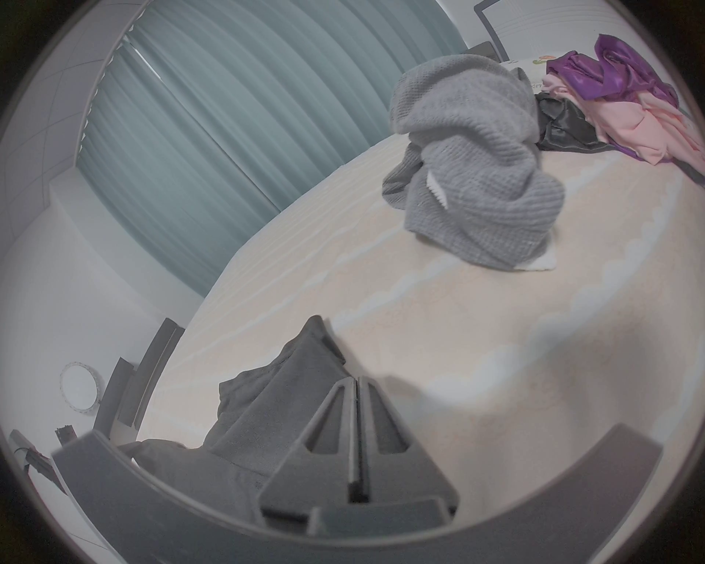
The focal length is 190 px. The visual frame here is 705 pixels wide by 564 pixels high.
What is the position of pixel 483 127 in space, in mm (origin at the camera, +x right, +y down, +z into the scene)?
(69, -81, 70)

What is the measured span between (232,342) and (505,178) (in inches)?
13.92

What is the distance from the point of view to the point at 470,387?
0.071 metres

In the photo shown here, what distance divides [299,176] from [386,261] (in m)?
1.273

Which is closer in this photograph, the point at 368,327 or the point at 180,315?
the point at 368,327

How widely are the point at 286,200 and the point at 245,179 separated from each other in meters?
0.348

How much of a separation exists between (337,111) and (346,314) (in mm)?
1295

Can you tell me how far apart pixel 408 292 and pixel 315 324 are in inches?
2.91

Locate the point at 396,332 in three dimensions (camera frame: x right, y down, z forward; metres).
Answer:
(0.027, 0.031, 0.113)

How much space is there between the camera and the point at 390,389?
0.092m

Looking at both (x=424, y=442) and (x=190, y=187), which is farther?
(x=190, y=187)

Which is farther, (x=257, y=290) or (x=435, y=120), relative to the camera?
(x=257, y=290)

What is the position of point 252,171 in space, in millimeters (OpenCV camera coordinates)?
(-693, -768, 1115)

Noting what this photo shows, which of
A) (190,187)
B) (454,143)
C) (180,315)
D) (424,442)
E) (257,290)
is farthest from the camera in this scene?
(180,315)

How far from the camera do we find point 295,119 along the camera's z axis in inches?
36.41

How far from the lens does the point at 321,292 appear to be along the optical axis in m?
0.192

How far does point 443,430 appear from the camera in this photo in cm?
6.5

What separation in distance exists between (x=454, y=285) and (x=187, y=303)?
8.916ft

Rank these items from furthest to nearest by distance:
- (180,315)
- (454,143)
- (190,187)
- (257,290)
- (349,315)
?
(180,315)
(190,187)
(257,290)
(349,315)
(454,143)

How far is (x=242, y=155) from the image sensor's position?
103.6cm

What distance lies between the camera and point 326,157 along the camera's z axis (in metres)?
1.084

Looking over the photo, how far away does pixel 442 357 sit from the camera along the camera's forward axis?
87 mm

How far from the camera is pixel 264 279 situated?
355mm
